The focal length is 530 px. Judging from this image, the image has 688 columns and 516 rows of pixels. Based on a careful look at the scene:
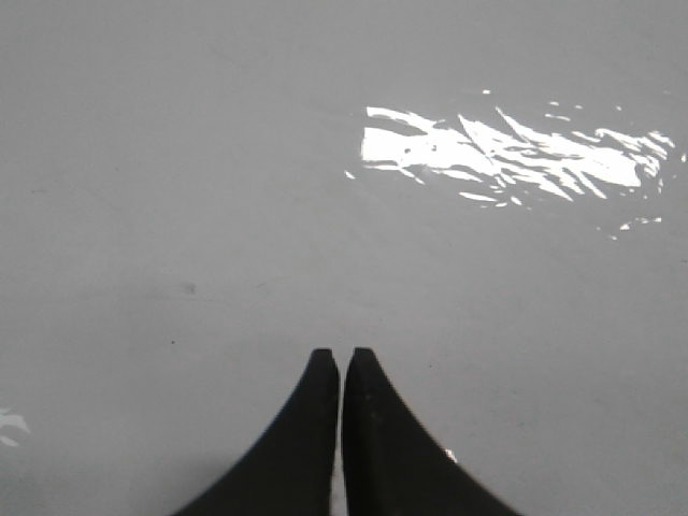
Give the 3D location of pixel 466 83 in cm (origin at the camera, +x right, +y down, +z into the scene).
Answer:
(4.5, -5.7, 19.9)

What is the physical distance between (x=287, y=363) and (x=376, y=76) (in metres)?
0.108

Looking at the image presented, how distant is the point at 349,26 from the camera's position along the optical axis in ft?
0.661

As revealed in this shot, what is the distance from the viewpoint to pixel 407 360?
0.172m

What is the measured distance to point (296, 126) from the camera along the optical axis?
19.3cm

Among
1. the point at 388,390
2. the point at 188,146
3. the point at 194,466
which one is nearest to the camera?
the point at 388,390

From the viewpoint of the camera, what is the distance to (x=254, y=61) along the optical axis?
196 millimetres

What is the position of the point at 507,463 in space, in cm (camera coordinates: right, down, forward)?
(5.0, 7.0, 16.4)

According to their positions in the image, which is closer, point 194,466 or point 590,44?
point 194,466

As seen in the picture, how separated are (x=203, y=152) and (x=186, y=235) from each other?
0.031m

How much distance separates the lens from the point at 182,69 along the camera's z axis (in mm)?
193

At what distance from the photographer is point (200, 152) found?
18.9cm

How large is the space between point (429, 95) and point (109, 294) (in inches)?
5.22

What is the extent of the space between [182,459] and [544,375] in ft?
0.381

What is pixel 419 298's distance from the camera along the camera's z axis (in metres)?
0.178

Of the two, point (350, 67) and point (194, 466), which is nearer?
point (194, 466)

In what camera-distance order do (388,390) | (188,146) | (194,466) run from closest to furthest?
1. (388,390)
2. (194,466)
3. (188,146)

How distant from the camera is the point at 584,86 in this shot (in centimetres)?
20.0

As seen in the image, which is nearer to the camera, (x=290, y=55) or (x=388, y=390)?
(x=388, y=390)

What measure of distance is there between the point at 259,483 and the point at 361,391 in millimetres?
29

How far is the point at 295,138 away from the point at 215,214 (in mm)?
40

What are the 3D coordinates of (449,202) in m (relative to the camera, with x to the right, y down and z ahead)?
(0.037, -0.012, 0.188)

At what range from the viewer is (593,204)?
0.618 ft
